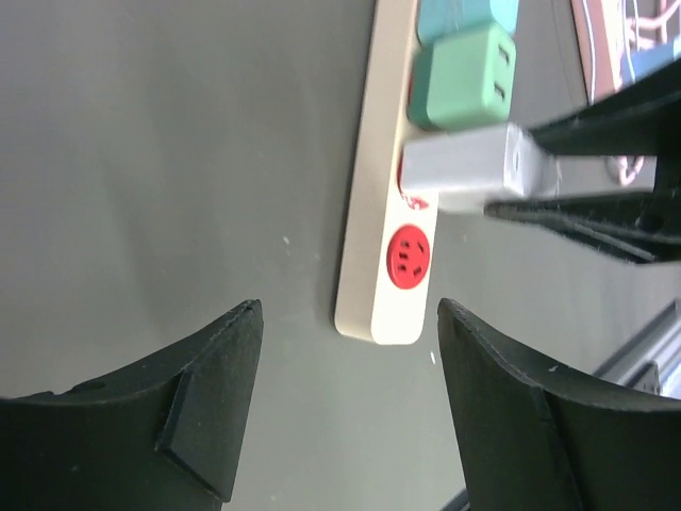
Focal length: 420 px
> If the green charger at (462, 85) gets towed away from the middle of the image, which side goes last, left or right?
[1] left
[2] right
[1] left
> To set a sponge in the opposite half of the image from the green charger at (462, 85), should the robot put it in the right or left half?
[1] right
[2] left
[2] left
